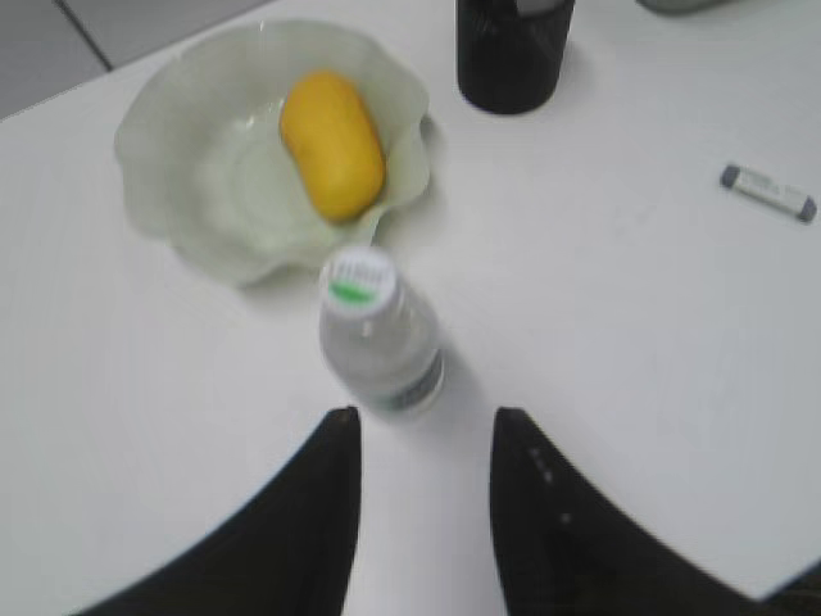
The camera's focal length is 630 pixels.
<question>State whether the gripper appears to the left or right of the pen holder near (508, 51) in the photo.</question>
<answer>left</answer>
<question>Quick question: if the gripper goes left, does it move away from the bottle near (377, 326)?</question>
<answer>no</answer>
<question>is the bottle near (377, 326) closer to the camera than the yellow mango near (326, 127) or farther? one word please</question>
<answer>closer</answer>
<question>With the yellow mango near (326, 127) held still, would the gripper need to move right to line up with it?</question>
<answer>no</answer>
<question>Would carrying the pen holder near (508, 51) to the bottle near (377, 326) move it farther from the camera or closer to the camera?</question>
<answer>closer</answer>
<question>Going by the picture alone, is the pen holder near (508, 51) up or down from the bottle near (377, 326)? One word.</question>
<answer>up</answer>
